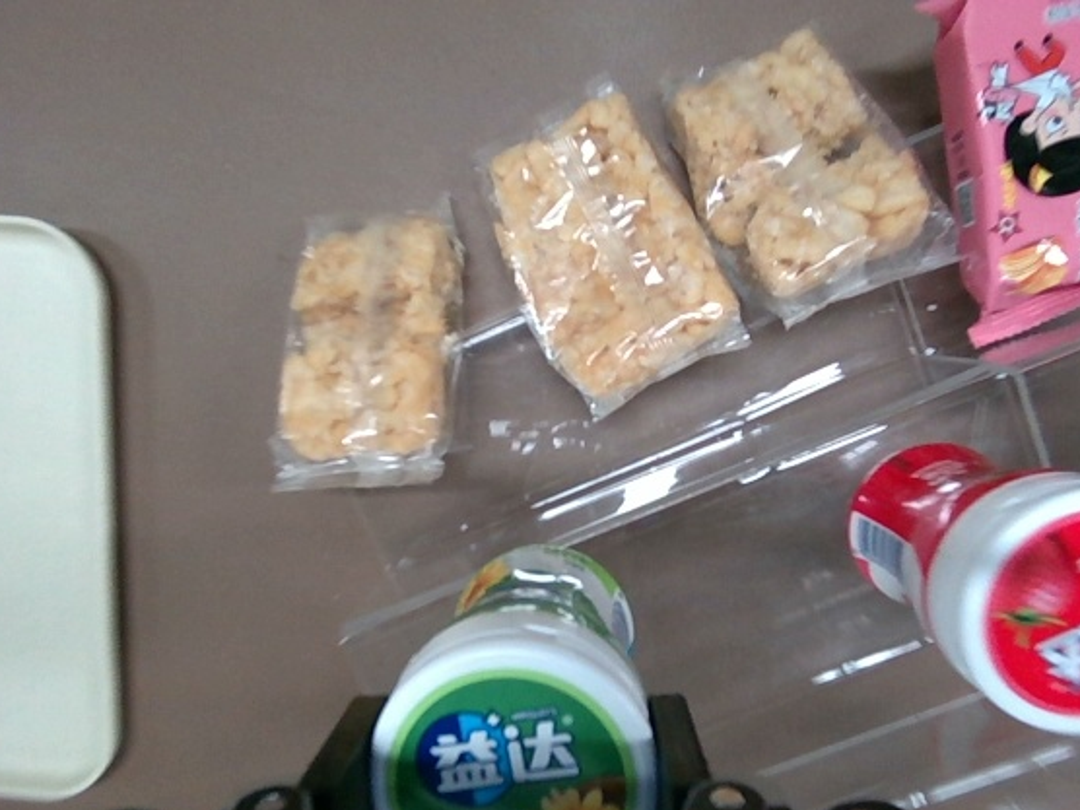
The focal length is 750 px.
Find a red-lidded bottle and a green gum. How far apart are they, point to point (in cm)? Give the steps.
Red-lidded bottle: pixel (1059, 605), depth ≈ 15.4 cm
Green gum: pixel (509, 779), depth ≈ 13.4 cm
Offset in the image plane ≈ 11.6 cm
Depth offset = 15.4 − 13.4 = 2.0 cm
Distance = √(offset in the image plane² + depth offset²) = √(11.6² + 2.0²) = 11.8 cm
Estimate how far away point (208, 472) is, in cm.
33.7
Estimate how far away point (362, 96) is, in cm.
31.2
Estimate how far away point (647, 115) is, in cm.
30.6
